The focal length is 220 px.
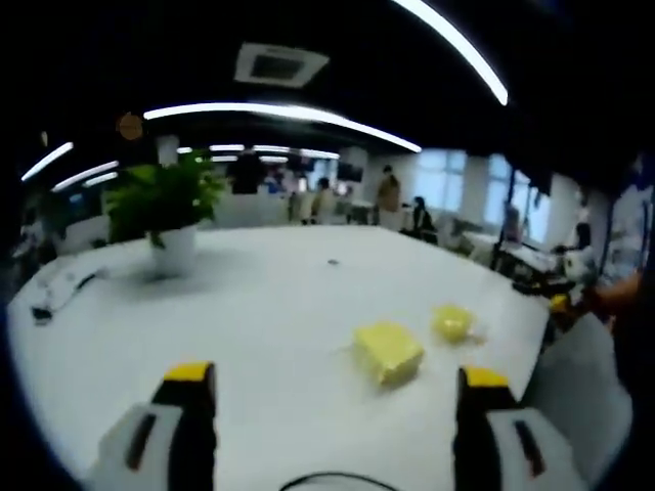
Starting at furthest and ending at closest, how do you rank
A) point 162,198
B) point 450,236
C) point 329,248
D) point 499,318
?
point 450,236
point 329,248
point 499,318
point 162,198

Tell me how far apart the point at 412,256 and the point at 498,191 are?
158.84 inches

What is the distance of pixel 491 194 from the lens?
3347 millimetres

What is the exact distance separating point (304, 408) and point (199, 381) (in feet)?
0.56

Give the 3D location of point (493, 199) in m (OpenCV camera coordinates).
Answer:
(3.153, -1.322, 3.320)

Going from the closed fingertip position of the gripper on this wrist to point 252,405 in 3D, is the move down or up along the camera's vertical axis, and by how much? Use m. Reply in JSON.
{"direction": "down", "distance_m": 0.110}

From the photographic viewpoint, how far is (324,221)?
9.275ft

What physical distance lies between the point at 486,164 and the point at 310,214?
3.82 m

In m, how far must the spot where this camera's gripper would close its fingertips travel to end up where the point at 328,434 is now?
0.14

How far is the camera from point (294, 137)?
5.02 metres

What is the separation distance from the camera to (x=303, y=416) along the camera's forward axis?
194mm

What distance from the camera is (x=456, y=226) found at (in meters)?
4.04

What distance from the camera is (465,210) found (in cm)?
388.5

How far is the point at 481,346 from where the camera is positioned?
12.77 inches

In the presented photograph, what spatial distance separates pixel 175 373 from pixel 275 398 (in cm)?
17.2

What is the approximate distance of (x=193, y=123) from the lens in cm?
325.9

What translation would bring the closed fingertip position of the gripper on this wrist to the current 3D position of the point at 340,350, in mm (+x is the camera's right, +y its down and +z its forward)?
(7, 79, 185)

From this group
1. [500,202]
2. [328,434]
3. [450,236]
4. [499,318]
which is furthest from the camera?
[450,236]

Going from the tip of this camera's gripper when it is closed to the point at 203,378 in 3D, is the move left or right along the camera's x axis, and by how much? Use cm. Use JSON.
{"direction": "left", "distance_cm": 6.2}

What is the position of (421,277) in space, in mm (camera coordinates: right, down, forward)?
(260, 38, 629)

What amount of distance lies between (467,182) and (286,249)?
15.108 feet

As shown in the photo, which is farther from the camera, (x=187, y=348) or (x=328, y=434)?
(x=187, y=348)

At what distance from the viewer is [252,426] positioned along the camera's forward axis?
0.17 m

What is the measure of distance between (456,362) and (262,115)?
5148 mm

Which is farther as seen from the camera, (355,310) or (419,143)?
(419,143)

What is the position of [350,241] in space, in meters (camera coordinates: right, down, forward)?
(0.058, -0.103, 0.933)

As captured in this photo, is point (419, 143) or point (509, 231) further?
point (419, 143)
